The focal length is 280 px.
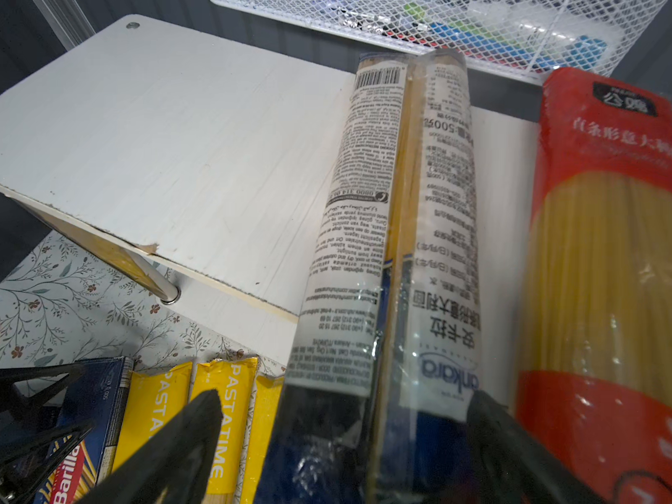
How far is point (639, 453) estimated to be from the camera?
0.314 ft

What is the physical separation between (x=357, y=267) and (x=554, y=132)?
6.26 inches

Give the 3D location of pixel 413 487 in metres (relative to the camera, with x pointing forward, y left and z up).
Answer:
(0.088, -0.024, -0.068)

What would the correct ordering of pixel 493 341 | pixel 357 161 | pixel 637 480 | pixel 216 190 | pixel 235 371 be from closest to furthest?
pixel 637 480, pixel 493 341, pixel 357 161, pixel 216 190, pixel 235 371

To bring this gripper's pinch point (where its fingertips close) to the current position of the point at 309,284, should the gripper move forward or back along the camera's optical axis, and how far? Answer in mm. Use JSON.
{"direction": "forward", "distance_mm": 34}

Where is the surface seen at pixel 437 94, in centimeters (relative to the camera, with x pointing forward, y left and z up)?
(18.1, -6.7, 9.7)

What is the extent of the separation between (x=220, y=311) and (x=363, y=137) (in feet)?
1.181

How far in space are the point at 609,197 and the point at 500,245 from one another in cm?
5.5

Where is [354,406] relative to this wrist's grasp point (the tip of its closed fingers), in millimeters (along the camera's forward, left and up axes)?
(5, -5, -2)

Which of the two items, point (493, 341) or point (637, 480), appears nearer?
point (637, 480)

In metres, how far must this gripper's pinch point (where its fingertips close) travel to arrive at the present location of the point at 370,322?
0.031

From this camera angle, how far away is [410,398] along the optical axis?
9.8 cm

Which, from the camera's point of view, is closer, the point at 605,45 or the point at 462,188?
the point at 462,188

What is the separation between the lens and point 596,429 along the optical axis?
0.102 m

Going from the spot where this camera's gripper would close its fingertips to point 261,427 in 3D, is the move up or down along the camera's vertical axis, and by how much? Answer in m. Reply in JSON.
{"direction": "down", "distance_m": 0.181}

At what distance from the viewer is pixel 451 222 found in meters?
0.133

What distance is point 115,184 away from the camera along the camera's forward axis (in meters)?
0.183

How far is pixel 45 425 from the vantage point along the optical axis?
1.278 ft

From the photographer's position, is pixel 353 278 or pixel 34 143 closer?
pixel 353 278

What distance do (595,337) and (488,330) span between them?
41 mm

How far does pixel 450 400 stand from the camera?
0.098m

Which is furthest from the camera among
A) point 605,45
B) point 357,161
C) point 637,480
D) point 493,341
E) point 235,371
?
point 235,371

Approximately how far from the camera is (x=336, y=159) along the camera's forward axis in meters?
0.195

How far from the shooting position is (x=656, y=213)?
0.446 feet

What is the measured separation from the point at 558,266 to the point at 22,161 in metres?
0.328

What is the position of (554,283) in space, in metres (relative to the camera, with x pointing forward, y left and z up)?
(0.133, -0.105, -0.014)

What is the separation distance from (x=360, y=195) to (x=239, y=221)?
0.075m
